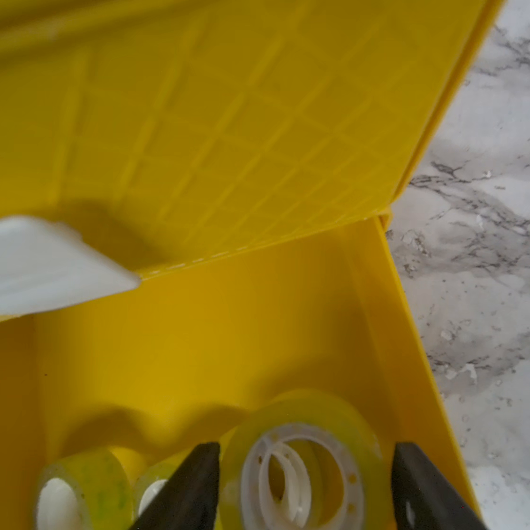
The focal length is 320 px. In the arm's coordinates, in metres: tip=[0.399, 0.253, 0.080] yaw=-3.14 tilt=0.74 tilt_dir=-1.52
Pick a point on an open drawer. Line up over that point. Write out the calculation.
Open drawer: pixel (185, 355)
Spot straight below the gripper: (305, 431)
Offset right in the image ≈ -0.063 m
Offset up in the image ≈ 0.034 m
Image right, in the arm's axes = (cos(yaw), sin(yaw)) = (cos(-3.14), sin(-3.14)) = (-1.000, -0.002)
Image up, in the arm's axes = (-sin(yaw), cos(yaw)) = (0.002, -1.000)
Move = offset right · image right + offset up · image up = -0.063 · (-1.000, -0.002) + 0.034 · (0.002, -1.000) = (0.063, -0.034) m
Goal = tip + move = (0.399, 0.253) + (0.063, -0.034) = (0.462, 0.219) m
Length of the move = √(0.063² + (-0.034)²) = 0.072 m
Already lined up (within 0.02 m)? 0.072 ≥ 0.02, so no
